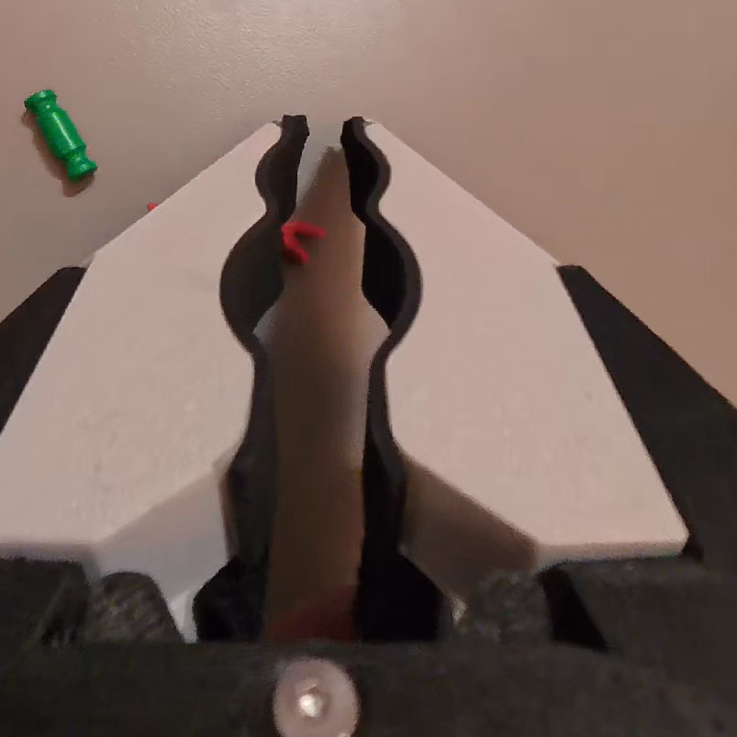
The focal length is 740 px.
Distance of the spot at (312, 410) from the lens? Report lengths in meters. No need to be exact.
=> The spot at (312, 410) is at a depth of 0.16 meters.
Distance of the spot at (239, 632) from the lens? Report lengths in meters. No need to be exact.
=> The spot at (239, 632) is at a depth of 0.15 meters.
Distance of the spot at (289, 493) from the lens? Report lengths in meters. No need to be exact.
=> The spot at (289, 493) is at a depth of 0.15 meters.
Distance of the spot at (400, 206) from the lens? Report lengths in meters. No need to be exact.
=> The spot at (400, 206) is at a depth of 0.10 meters.
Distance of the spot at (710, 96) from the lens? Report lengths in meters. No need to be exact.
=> The spot at (710, 96) is at a depth of 0.18 meters.
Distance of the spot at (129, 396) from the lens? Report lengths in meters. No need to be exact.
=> The spot at (129, 396) is at a depth of 0.08 meters.
